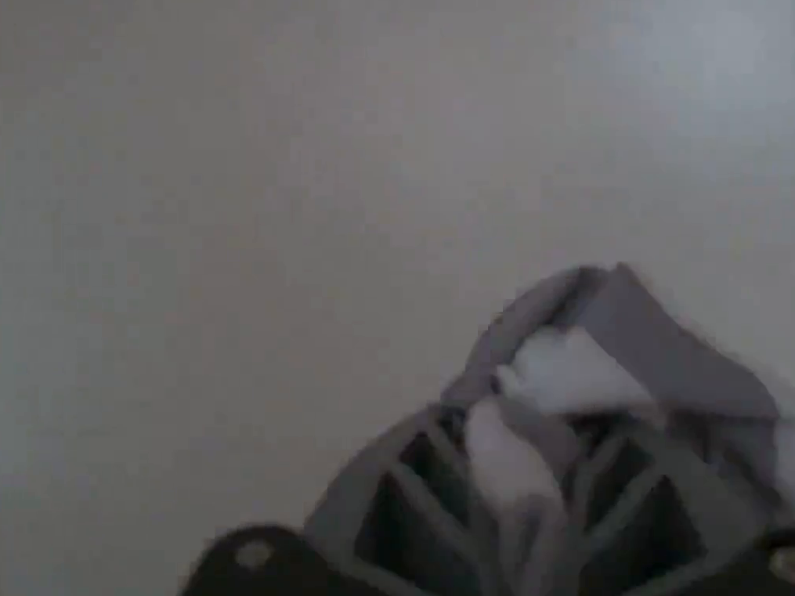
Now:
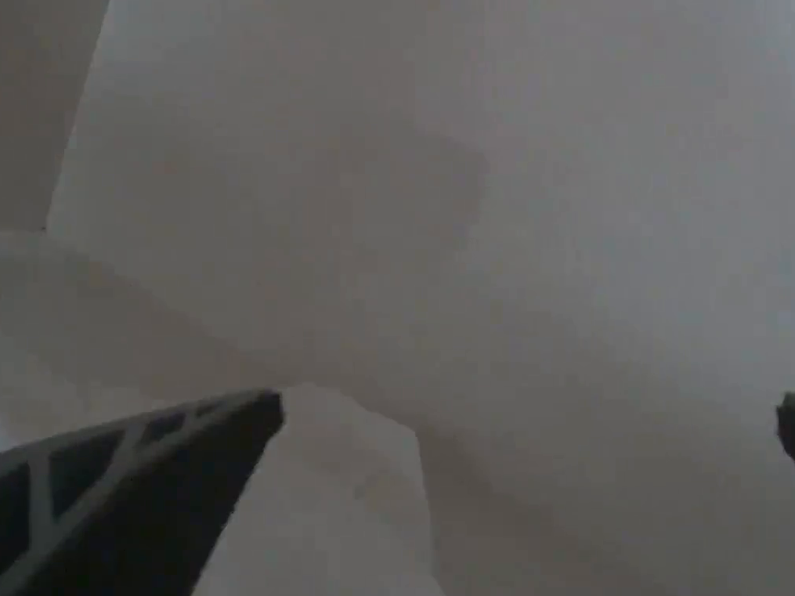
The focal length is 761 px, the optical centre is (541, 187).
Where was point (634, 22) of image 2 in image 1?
[636, 246]
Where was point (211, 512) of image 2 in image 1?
on the gripper
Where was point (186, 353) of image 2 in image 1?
out of view
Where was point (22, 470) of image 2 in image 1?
on the gripper
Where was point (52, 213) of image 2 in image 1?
out of view
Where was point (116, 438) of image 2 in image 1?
on the gripper
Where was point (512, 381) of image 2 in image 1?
out of view
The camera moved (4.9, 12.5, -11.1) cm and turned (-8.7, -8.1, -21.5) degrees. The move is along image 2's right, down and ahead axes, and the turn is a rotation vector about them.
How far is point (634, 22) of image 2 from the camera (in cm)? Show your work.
In image 1: (636, 246)
Lens distortion: small
With the camera's turn undone = (636, 246) rotated by (8.7, 8.1, 21.5) degrees = (738, 185)
Parallax in y = 185 − 22 = 163 px
Pixels from centre = 185 − 187 = -2 px
Depth = (focal length × move down − pixels from centre × move ahead) / parallax = (761 × 12.5 − (-2) × (-11.1)) / 163 = (9512.5 − 22.2) / 163 = 9490.3 / 163 = 58.2 cm
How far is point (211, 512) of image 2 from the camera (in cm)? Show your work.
In image 1: it moves with the camera, so can't triangulate
Depth by eye ≈ 9.0 cm
